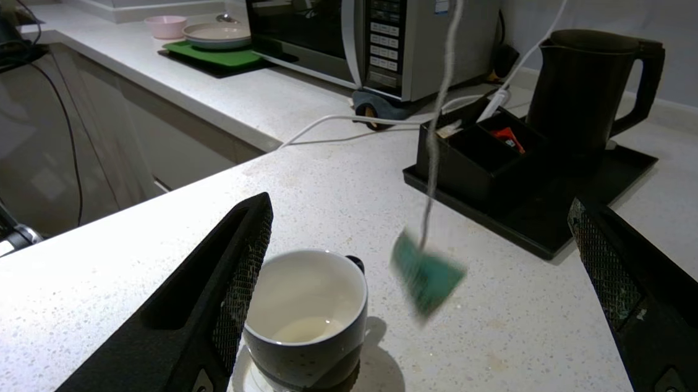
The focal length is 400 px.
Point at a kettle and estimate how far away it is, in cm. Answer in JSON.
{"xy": [590, 56], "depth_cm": 51.8}
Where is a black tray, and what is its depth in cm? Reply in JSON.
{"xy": [529, 221], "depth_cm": 49.1}
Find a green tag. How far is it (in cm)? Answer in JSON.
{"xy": [441, 278], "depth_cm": 42.1}
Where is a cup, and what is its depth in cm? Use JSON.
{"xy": [306, 310], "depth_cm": 29.3}
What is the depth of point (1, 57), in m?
1.101
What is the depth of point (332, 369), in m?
0.267
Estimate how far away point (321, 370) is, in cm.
26.1
